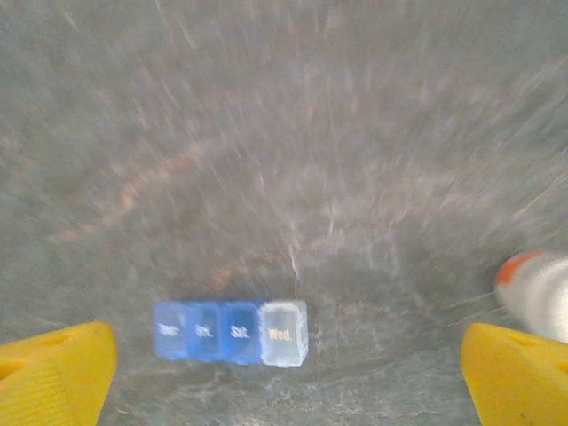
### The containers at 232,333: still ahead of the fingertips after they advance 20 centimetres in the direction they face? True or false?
false

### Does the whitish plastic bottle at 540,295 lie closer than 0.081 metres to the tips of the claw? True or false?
false

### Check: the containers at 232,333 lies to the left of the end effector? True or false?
true

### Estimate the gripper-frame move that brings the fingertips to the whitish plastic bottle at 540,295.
right by 11.0 centimetres; down by 2.7 centimetres; forward by 5.0 centimetres

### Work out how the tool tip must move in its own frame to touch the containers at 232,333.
left by 3.8 centimetres; down by 10.7 centimetres; forward by 10.8 centimetres

